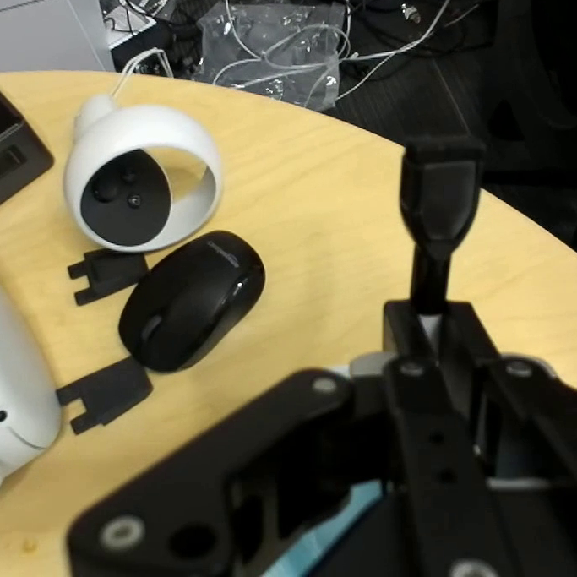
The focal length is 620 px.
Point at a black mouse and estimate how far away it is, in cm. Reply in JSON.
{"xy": [194, 295], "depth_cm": 35.4}
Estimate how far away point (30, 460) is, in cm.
34.9
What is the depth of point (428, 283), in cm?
16.2
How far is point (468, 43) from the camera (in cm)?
137.5
